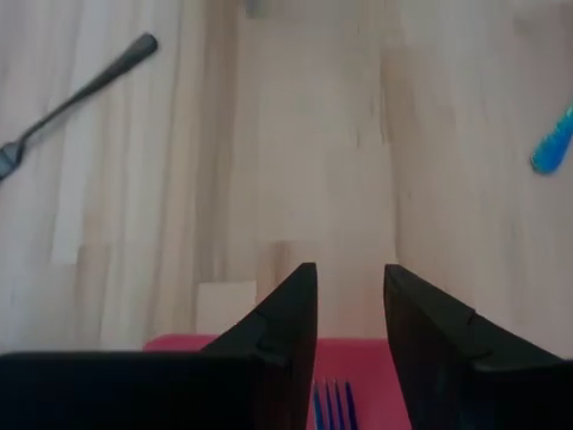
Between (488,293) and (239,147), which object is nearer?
(488,293)

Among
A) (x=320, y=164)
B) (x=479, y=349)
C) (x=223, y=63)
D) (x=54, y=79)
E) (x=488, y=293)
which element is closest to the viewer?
(x=479, y=349)

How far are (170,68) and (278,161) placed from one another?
4.89 inches

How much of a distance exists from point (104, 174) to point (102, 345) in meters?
0.126

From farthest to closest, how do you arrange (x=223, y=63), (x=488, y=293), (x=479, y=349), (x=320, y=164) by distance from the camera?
(x=223, y=63), (x=320, y=164), (x=488, y=293), (x=479, y=349)

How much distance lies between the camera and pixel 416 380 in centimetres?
7.9

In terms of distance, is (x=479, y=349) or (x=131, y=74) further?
(x=131, y=74)

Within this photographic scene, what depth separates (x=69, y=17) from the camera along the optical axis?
0.357m

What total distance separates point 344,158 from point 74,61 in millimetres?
248

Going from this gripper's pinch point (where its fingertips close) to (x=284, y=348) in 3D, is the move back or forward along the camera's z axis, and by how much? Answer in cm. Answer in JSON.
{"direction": "back", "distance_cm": 4.7}

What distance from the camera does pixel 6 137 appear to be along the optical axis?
1.123 feet

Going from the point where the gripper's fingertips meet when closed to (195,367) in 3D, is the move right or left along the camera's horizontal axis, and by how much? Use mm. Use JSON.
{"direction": "left", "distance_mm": 29}

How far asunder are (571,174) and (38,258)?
37.8 cm

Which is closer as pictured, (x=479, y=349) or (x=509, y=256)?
(x=479, y=349)

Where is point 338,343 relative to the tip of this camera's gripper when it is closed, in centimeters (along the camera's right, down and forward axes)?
(1.2, 6.0, 13.1)

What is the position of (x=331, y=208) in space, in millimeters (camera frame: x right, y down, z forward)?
(31, -4, 260)

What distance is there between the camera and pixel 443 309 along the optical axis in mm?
75

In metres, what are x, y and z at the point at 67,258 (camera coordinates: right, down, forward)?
(-0.161, 0.032, 0.302)

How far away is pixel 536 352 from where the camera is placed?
58mm

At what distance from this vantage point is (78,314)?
289 mm

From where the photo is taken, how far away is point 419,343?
7.7 cm

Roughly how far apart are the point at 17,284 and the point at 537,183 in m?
0.375

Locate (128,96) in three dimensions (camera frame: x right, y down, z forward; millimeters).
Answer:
(-125, -95, 322)

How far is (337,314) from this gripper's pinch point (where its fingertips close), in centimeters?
14.3

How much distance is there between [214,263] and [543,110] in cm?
24.4

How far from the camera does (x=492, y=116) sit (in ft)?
0.809

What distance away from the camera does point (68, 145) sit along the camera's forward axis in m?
0.325
